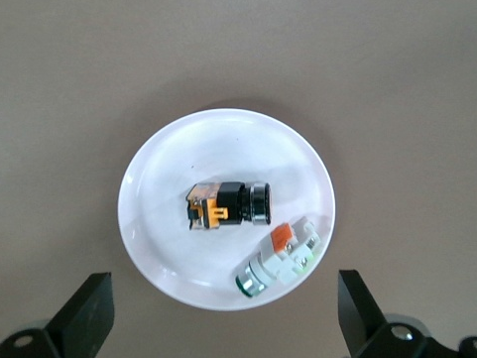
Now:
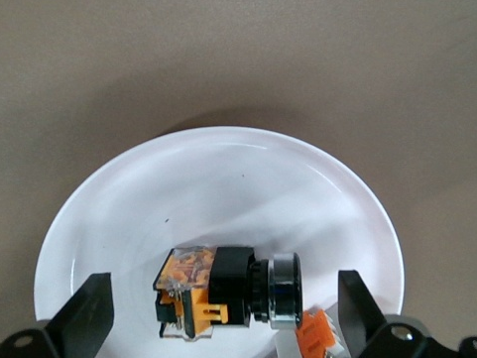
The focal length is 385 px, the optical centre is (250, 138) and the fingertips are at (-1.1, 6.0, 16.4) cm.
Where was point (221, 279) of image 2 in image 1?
[224, 194]
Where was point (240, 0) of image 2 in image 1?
[232, 38]
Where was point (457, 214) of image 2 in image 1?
[371, 164]
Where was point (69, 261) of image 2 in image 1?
[137, 191]
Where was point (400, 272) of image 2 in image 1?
[332, 197]
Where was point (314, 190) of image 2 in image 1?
[281, 149]
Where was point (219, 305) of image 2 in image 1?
[223, 208]
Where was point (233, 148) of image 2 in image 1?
[231, 122]
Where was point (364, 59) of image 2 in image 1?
[307, 69]
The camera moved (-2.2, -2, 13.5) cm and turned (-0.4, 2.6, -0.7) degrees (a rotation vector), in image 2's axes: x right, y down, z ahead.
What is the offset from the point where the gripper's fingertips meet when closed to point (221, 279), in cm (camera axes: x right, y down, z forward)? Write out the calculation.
Match in image 1: (224, 194)
Lens distortion: small
Without the rotation = (224, 194) rotated by (0.4, -2.6, 0.7) degrees = (206, 191)
Parallax in y = 191 - 279 = -88 px
Pixels from centre = 191 - 138 = 53 px
Depth = (focal length * move down - pixels from centre * move ahead) / parallax = (385 * (-2) - 53 * 13.5) / (-88) = (-770 - 715.5) / (-88) = -1485.5 / (-88) = 16.9 cm
Right of the camera = (x - centre x) * depth / focal length = (221 - 250) * 16.9 / 385 = -1.3 cm
Down from the camera = (y - centre y) * depth / focal length = (279 - 138) * 16.9 / 385 = 6.2 cm
Offset = (right, down, depth) - fingertips = (-1.3, 6.2, 16.9) - (-1.1, 6.0, 16.4) = (-0.2, 0.2, 0.5) cm
Is that point where the fingertips would close? yes
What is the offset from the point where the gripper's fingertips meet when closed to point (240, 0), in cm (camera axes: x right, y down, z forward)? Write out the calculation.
Match in image 1: (232, 38)
Lens distortion: small
Without the rotation = (232, 38) rotated by (0.4, -2.6, 0.7) degrees = (216, 34)
Parallax in y = 34 - 0 = 34 px
Pixels from centre = 34 - 138 = -104 px
Depth = (focal length * move down - pixels from centre * move ahead) / parallax = (385 * (-2) - (-104) * 13.5) / 34 = (-770 - (-1404)) / 34 = 634 / 34 = 18.6 cm
Right of the camera = (x - centre x) * depth / focal length = (240 - 250) * 18.6 / 385 = -0.5 cm
Down from the camera = (y - centre y) * depth / focal length = (0 - 138) * 18.6 / 385 = -6.7 cm
Offset = (right, down, depth) - fingertips = (-0.5, -6.7, 18.6) - (-1.1, 6.0, 16.4) = (0.6, -12.7, 2.2) cm
Is that point where the fingertips would close? no
